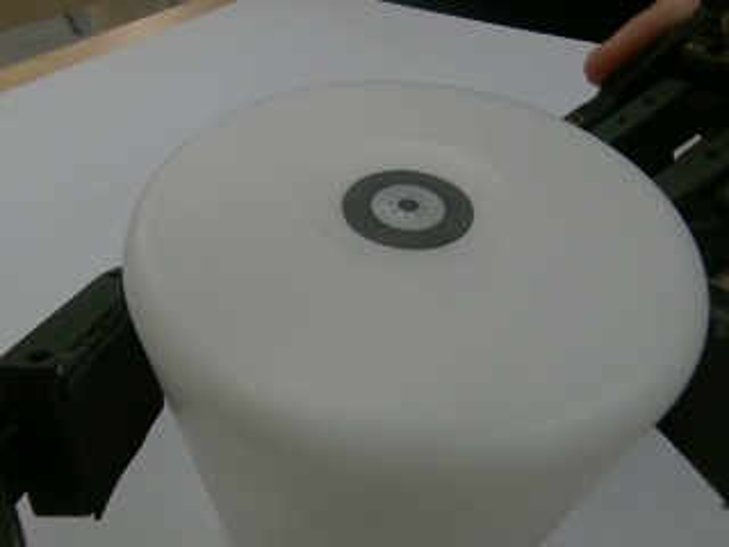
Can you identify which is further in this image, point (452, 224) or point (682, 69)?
point (682, 69)

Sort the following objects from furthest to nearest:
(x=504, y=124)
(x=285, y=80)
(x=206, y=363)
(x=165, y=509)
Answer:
1. (x=285, y=80)
2. (x=165, y=509)
3. (x=504, y=124)
4. (x=206, y=363)

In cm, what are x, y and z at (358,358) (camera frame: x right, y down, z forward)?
(-0.1, 0.9, 5.4)

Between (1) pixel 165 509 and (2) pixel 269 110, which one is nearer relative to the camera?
(2) pixel 269 110

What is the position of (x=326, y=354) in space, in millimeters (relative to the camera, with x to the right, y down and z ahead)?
(-4, 9, 54)

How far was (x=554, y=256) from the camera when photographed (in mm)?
66

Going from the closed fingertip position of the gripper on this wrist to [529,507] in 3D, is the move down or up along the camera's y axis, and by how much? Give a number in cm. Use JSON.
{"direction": "down", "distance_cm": 2.6}

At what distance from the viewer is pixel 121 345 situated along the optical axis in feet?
0.246

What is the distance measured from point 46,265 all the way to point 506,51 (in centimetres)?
37.5

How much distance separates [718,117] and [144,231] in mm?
168

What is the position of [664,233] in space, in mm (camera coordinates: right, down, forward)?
(41, -5, 69)

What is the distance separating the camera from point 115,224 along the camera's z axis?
25.3cm

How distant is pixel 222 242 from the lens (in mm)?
65

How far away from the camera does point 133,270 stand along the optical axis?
0.205 feet

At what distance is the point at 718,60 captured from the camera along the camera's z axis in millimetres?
148

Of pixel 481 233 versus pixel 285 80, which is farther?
pixel 285 80

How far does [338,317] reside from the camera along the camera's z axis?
57mm

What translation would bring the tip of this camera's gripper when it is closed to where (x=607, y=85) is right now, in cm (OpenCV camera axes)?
(7.8, -6.6, 5.9)

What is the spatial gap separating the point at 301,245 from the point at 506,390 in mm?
31

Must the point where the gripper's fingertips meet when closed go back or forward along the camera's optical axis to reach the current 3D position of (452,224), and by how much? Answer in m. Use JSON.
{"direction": "back", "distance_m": 0.043}

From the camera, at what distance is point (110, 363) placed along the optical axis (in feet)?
0.238

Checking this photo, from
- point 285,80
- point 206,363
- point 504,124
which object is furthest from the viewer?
point 285,80

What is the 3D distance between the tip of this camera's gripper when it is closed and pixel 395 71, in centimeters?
31.5

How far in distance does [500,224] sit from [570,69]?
0.386 meters

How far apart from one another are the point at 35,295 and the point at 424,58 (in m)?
0.328

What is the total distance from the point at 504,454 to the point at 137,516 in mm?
150

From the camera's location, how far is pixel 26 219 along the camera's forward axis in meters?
0.253
